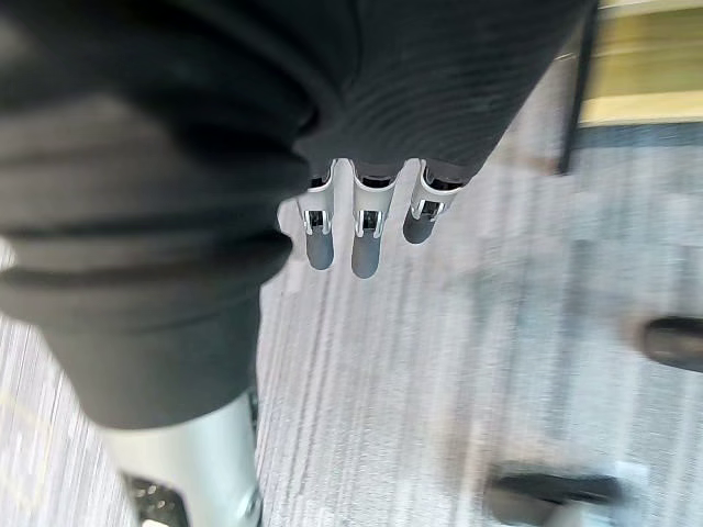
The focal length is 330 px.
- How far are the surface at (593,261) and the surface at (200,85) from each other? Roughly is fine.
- 0.58 m
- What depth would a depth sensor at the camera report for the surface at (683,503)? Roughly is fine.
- 0.41 m
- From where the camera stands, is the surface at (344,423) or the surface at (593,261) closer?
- The surface at (593,261)
